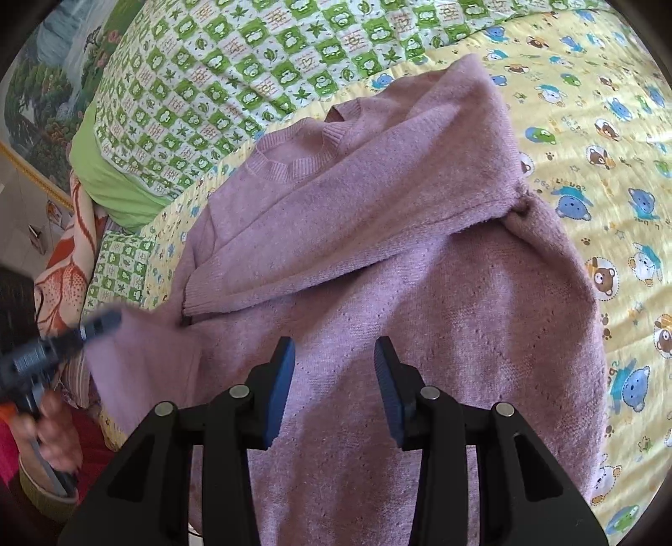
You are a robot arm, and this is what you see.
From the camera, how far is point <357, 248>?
7.7 inches
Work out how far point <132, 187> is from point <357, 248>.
26.4 inches
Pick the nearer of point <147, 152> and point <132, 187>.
Point <147, 152>
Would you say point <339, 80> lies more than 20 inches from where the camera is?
No
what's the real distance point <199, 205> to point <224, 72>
10.7 inches
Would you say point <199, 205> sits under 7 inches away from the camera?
No
